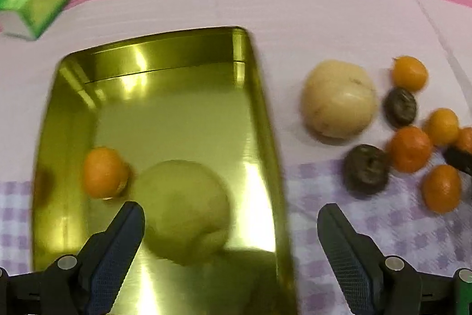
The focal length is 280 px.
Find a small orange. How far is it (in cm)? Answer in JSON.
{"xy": [104, 172], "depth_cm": 19.0}
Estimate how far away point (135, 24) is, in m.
0.29
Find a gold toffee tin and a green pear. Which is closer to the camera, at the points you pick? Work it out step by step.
Gold toffee tin: pixel (156, 51), depth ≈ 23.6 cm
Green pear: pixel (183, 210), depth ≈ 14.5 cm
Comparison: 14.5 < 23.6
Closer: green pear
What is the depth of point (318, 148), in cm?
22.5
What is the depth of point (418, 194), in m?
0.20
